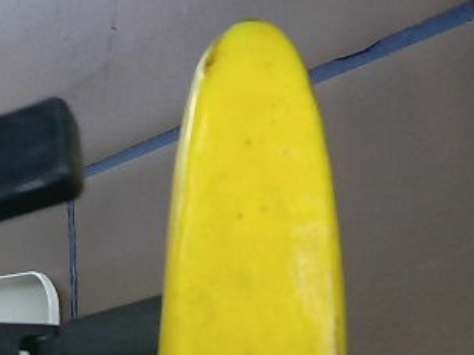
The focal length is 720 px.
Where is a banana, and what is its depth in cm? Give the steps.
Pixel: (254, 303)
Endpoints: (163, 300), (344, 300)
Span in pixels = 344 - 163 = 181 px
True span ≈ 3.2 cm
Distance from the camera = focal length * true span / span in pixels = 720 * 3.2 / 181 = 12.7 cm
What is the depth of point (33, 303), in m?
0.654
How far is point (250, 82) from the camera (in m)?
0.142
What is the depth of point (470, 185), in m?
0.348
